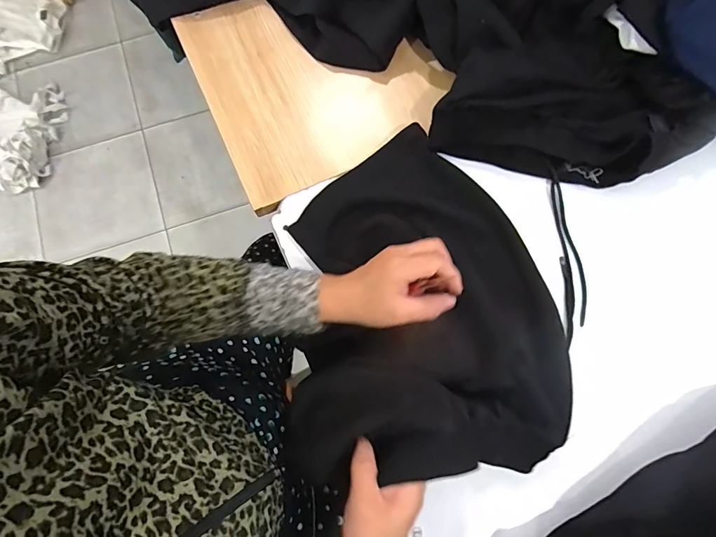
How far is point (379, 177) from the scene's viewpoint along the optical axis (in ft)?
1.701

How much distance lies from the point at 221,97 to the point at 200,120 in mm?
894

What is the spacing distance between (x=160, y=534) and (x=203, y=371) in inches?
8.47

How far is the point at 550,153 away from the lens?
1.676ft

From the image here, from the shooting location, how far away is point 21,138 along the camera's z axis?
1.278 metres

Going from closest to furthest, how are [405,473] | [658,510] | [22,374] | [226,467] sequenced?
[22,374]
[226,467]
[405,473]
[658,510]

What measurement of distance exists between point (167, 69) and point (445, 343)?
1439 millimetres

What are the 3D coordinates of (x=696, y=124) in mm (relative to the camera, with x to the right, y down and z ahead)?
(411, -175, 480)

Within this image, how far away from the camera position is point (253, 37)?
1.968 ft

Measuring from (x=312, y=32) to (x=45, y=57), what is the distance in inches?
54.53

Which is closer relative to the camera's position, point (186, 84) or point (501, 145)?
point (501, 145)

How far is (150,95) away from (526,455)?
153.7cm

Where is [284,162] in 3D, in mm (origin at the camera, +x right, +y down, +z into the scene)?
(-100, -144, 536)

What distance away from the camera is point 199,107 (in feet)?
4.485

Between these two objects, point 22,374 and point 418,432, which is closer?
point 22,374

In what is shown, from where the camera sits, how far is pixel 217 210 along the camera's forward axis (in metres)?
1.297

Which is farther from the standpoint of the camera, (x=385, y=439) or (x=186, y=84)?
(x=186, y=84)

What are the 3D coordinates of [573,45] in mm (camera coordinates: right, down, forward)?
(284, -295, 522)

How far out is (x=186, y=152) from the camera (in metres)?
1.335

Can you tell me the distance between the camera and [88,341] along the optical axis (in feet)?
0.920

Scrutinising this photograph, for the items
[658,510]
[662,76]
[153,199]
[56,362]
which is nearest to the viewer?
[56,362]

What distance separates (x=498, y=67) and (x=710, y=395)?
0.457 m

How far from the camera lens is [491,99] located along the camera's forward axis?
1.602 feet
